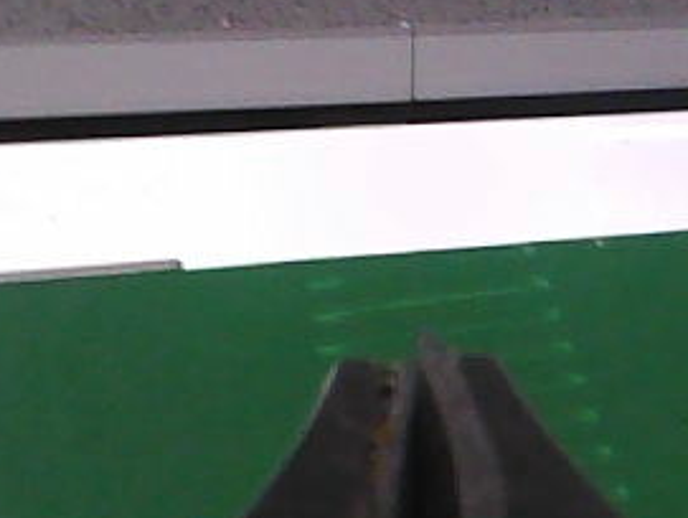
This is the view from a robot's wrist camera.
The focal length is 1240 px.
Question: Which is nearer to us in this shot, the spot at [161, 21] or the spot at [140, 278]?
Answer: spot at [140, 278]

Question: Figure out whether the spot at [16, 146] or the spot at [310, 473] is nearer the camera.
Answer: spot at [310, 473]

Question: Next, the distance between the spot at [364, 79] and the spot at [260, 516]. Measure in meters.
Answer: 0.536

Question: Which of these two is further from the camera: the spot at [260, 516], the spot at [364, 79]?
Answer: spot at [364, 79]

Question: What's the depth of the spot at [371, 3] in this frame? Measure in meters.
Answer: 0.576

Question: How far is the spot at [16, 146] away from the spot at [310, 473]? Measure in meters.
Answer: 0.545

